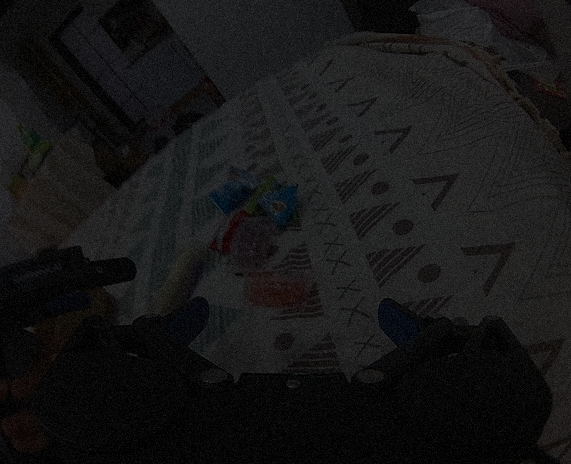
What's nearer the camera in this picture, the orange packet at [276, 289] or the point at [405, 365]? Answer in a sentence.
Weighing the orange packet at [276, 289] against the point at [405, 365] for camera distance, the nearer is the point at [405, 365].

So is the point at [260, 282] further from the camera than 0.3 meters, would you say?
no

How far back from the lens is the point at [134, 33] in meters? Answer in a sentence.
The camera is separated from the point at [134, 33] by 1.813 meters.

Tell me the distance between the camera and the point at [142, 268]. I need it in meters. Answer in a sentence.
In this image, the depth of the point at [142, 268] is roughly 0.345 meters.

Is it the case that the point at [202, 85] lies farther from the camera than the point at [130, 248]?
yes

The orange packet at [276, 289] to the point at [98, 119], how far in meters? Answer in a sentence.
A string stretched from the orange packet at [276, 289] to the point at [98, 119] would measure 3.429 meters.

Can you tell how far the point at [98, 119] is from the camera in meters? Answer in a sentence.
The estimated depth of the point at [98, 119] from the camera is 2.315 meters.

